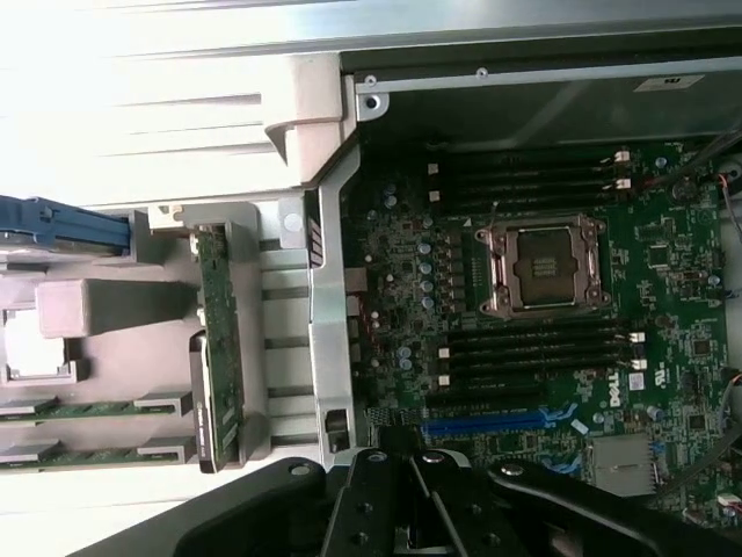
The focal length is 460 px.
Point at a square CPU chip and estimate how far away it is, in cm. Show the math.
Position in the image: (545, 267)
Edges: (490, 271), (599, 263)
Apparent size = sqrt((599 - 490)^2 + (271 - 263)^2) = 109 px
Physical size ≈ 8.5 cm
Distance from the camera = focal length * physical size / apparent size = 460 * 8.5 / 109 = 35.9 cm
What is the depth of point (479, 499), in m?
0.09
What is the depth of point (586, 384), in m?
0.35
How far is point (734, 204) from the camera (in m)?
0.36
